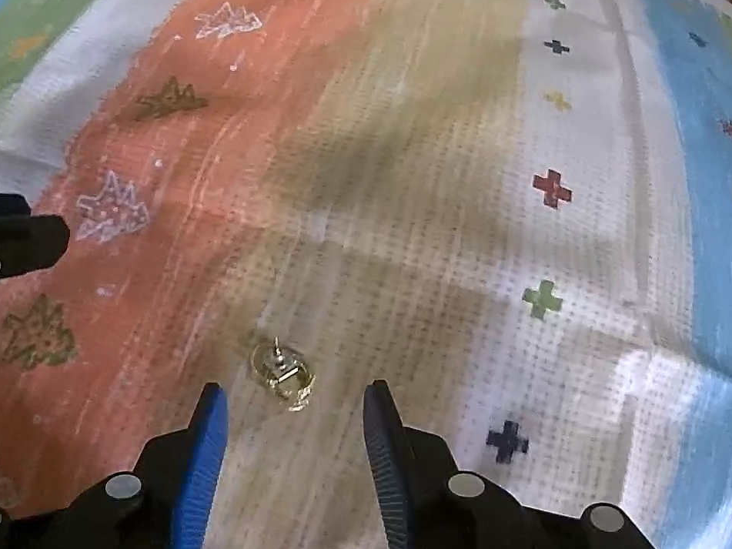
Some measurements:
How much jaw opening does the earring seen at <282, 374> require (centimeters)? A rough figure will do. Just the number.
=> 2
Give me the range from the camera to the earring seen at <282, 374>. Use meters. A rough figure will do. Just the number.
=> 0.17
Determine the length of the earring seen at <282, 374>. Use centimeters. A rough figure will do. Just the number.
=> 3
